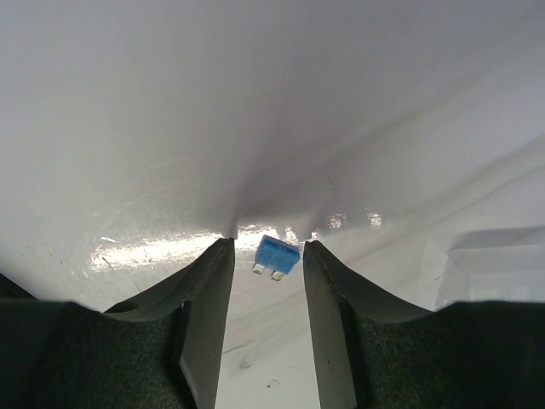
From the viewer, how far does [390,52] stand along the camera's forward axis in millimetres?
123

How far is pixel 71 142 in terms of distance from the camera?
0.134 m

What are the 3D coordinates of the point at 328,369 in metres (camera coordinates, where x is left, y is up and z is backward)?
(-0.014, -0.044, -0.090)

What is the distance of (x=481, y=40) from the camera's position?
0.401 feet

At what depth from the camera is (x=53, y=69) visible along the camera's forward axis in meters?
0.122

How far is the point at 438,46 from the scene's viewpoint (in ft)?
0.402

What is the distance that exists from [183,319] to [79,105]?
0.338 feet

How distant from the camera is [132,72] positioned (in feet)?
0.403

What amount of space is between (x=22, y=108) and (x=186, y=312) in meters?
0.114

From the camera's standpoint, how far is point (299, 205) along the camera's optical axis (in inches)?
5.91

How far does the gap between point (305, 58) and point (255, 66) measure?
1.9 cm

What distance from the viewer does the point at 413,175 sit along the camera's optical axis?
146 mm

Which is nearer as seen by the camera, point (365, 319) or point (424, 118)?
point (365, 319)

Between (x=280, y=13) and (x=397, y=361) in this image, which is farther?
(x=280, y=13)

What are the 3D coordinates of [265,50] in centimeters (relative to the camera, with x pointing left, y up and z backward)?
(0.4, 5.7, -12.1)

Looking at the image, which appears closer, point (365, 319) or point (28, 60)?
point (365, 319)

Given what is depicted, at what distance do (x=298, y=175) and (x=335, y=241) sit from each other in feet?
0.128
